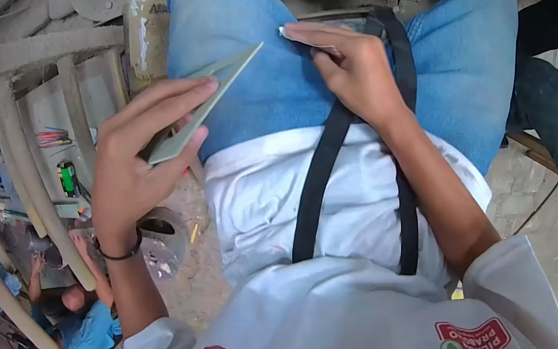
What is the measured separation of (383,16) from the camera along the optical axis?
355 millimetres

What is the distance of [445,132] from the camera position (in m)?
0.287

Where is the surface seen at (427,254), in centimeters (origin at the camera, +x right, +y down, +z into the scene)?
(15.7, 8.3, 27.5)

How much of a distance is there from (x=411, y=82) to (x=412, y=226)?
0.160 metres

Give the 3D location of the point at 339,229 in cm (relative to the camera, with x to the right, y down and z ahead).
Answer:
(5.6, 5.1, 26.9)

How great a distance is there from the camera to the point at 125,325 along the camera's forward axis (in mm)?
262

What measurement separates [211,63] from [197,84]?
89 millimetres

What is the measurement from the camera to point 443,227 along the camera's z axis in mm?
267

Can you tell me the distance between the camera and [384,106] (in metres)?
0.254

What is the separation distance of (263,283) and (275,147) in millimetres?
134

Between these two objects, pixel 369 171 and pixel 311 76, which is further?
pixel 311 76

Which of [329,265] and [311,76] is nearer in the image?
[329,265]

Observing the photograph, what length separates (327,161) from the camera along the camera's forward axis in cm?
28.5

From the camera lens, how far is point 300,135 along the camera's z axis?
0.984 ft

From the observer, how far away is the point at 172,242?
1030mm

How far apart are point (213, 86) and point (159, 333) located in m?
0.251

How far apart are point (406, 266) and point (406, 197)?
73 millimetres

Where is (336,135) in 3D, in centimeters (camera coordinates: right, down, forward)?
(5.7, -4.0, 29.3)

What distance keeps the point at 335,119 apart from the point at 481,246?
0.683 feet

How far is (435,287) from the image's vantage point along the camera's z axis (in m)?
0.268
